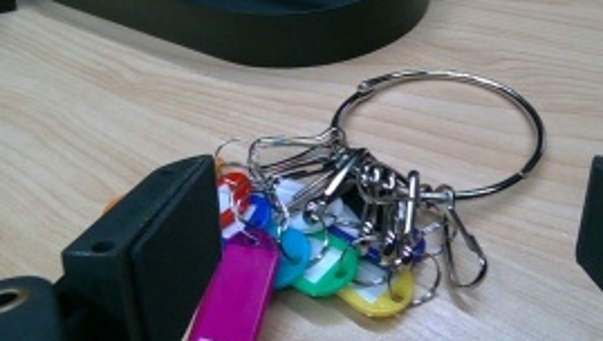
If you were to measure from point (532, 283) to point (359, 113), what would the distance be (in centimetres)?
10.3

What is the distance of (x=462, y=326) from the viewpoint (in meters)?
0.14

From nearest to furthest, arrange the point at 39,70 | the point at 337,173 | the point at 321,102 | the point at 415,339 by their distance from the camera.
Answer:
1. the point at 415,339
2. the point at 337,173
3. the point at 321,102
4. the point at 39,70

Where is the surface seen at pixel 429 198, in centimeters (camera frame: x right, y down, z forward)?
(4.4, 1.0, 16.4)

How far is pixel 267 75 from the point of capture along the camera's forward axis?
24.6cm

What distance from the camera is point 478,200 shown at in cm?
17.2

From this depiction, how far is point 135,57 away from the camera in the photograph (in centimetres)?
27.2

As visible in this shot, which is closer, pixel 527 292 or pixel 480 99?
pixel 527 292

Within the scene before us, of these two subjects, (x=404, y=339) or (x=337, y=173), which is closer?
(x=404, y=339)

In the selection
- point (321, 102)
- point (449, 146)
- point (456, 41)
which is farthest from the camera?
point (456, 41)

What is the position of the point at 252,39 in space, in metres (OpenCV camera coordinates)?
(-0.023, -0.064, 0.240)

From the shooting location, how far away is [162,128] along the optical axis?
226 millimetres

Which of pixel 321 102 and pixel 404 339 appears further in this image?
pixel 321 102

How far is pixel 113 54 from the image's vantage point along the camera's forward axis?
0.911 ft

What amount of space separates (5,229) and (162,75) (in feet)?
0.33

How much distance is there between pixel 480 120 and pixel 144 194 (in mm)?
157

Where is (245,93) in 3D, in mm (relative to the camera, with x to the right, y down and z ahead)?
(-26, -37, 237)

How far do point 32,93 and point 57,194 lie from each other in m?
0.08

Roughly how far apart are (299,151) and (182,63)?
0.317 feet

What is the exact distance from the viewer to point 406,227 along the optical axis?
0.484 ft

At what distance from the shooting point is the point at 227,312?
0.14 m

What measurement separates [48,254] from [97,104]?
8.8cm

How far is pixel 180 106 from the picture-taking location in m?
0.24
